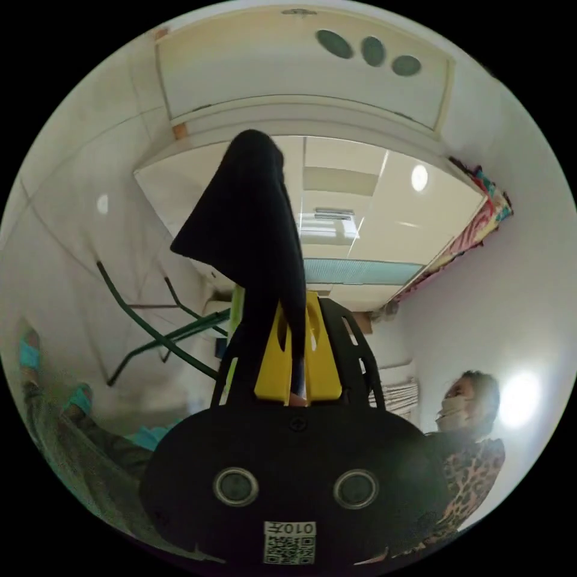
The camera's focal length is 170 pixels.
Question: the spot at pixel (x=391, y=347) further than 1 m from cam
Answer: Yes.

Question: Tell me the distance between the spot at pixel (x=384, y=362) and the spot at pixel (x=354, y=271). Answer in m.
Answer: 2.06

Question: Could you work out the distance between the spot at pixel (x=360, y=199) and the spot at pixel (x=391, y=347), in m?
Answer: 2.82

Question: Depth check: which is nearer the camera, the spot at pixel (x=354, y=271) or the spot at pixel (x=333, y=158)?
Answer: spot at pixel (x=333, y=158)

Question: Tell me the distance from the camera to the spot at pixel (x=166, y=185). Answer in m.
Answer: 0.66

Question: I want to know how far the spot at pixel (x=384, y=362) is from the camera. Answer in m.
Answer: 2.59

